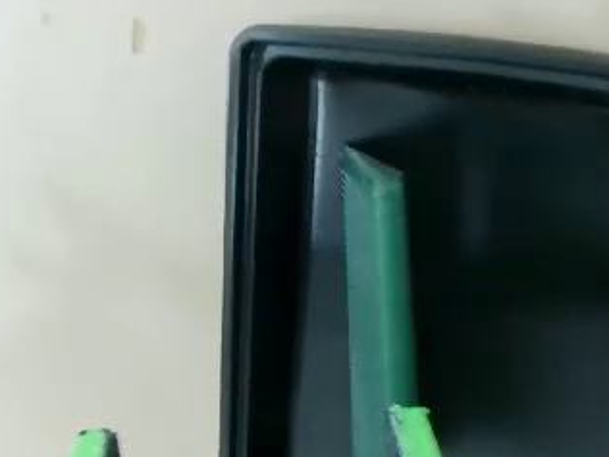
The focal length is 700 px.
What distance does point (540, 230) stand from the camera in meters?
0.190

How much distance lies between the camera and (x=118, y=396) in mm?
299

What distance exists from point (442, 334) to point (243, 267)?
2.55 inches

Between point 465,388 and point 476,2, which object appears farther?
point 465,388

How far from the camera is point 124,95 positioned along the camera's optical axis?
10.29 inches

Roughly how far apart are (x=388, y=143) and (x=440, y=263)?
3.9cm

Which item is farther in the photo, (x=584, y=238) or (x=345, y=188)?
(x=345, y=188)

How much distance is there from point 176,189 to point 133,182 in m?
0.022

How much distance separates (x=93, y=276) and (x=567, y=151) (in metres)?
0.200

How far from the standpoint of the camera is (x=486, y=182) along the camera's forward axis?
19.5 centimetres

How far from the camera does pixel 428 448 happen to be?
123 mm

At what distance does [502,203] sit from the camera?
194 mm

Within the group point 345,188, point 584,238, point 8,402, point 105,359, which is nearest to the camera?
point 584,238

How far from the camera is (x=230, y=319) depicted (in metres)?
0.214

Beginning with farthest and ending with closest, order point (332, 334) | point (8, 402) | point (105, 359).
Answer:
point (8, 402) → point (105, 359) → point (332, 334)

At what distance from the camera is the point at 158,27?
24.6 cm

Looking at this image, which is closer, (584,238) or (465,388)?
(584,238)

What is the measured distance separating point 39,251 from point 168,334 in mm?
82

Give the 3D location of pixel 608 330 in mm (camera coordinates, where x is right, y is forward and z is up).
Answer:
(86, 184, -28)

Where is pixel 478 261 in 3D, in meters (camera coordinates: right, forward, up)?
(0.051, 0.201, -0.009)

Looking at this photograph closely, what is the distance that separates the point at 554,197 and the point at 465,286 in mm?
39

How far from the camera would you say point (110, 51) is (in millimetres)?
260

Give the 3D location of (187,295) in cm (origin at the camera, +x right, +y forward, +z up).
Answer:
(-4.5, 26.4, -2.6)
